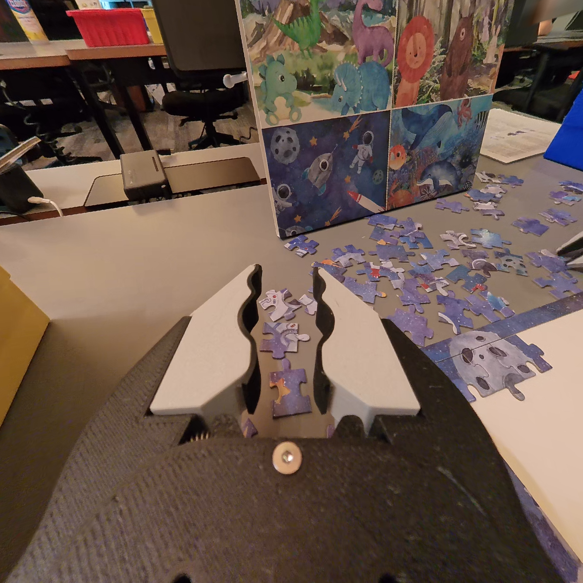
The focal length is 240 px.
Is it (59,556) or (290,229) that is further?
(290,229)

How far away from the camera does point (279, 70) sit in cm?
21.8

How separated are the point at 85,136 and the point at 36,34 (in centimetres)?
145.5

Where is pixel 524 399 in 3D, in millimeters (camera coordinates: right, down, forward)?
(163, 75, 171)

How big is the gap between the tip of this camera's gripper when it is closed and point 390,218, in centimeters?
22.4

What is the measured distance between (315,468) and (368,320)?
56 mm

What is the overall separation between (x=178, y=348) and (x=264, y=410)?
11.1 centimetres

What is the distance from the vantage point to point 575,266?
249mm

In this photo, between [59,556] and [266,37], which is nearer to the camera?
[59,556]

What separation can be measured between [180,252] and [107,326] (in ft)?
0.344

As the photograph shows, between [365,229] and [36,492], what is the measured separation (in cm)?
34.7

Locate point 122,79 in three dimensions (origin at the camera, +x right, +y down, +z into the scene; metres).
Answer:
(-0.810, -1.018, 1.172)

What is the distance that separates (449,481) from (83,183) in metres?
0.541

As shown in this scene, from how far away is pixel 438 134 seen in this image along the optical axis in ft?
0.994

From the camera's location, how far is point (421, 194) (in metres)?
0.332

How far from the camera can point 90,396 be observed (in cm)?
17.7

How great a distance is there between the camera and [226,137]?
200.0 cm

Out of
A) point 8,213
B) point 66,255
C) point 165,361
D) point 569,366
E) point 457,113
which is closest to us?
point 165,361

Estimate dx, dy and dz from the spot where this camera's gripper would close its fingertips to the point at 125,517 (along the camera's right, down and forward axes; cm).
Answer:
(-2.9, 5.4, -11.0)

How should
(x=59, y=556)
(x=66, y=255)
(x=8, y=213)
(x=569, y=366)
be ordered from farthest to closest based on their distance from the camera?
1. (x=8, y=213)
2. (x=66, y=255)
3. (x=569, y=366)
4. (x=59, y=556)

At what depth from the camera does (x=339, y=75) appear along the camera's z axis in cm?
23.6

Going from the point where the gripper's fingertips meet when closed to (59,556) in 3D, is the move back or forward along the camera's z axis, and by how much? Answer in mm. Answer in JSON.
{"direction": "back", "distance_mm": 112}

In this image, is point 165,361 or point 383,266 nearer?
point 165,361

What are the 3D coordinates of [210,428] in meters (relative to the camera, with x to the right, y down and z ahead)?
(-0.021, 0.037, 0.065)

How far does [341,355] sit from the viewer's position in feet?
0.257

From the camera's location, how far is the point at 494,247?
27.8 centimetres

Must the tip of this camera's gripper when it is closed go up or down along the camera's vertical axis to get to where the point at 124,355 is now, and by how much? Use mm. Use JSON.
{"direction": "down", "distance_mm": 66}
